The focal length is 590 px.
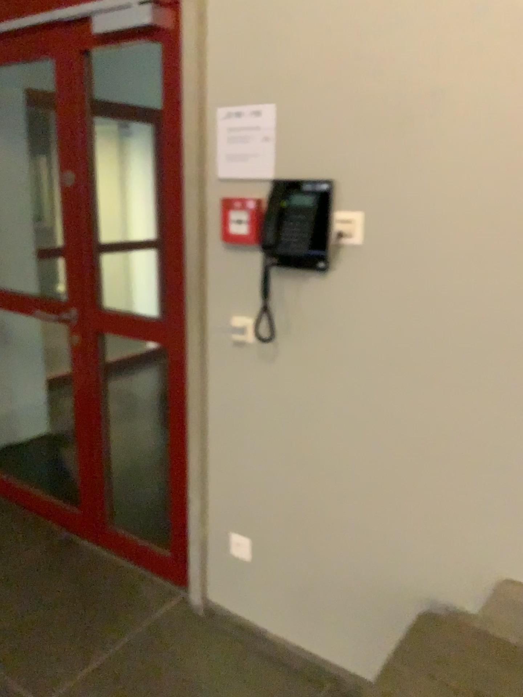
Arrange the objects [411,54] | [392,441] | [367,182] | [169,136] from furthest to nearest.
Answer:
[169,136] → [392,441] → [367,182] → [411,54]

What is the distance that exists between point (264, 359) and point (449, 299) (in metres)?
0.62

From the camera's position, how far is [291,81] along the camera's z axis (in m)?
1.64

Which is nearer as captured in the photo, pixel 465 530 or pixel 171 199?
pixel 465 530

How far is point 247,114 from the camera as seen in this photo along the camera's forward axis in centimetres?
174

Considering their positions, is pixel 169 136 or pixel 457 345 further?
pixel 169 136

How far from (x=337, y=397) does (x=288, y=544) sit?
1.90ft

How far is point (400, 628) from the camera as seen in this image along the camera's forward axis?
1.80 meters

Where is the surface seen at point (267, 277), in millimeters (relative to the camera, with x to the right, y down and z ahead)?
(20, -194, 1817)

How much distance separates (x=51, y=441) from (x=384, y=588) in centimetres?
249

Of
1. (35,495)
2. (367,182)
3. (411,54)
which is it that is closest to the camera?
(411,54)

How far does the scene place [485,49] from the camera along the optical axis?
1.35 m

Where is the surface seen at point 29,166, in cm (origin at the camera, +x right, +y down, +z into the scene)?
(-133, -101, 341)

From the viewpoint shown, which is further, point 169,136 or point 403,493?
point 169,136

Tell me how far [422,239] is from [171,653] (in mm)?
1622

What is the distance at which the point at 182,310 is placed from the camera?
204cm

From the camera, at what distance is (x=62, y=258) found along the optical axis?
2387 mm

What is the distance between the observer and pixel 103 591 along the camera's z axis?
237cm

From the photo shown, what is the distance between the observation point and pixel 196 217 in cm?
191

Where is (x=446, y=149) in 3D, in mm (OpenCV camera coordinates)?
(452, -464, 1438)

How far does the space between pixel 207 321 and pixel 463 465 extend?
2.99 ft

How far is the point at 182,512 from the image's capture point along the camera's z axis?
221 cm

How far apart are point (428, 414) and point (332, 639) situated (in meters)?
0.89
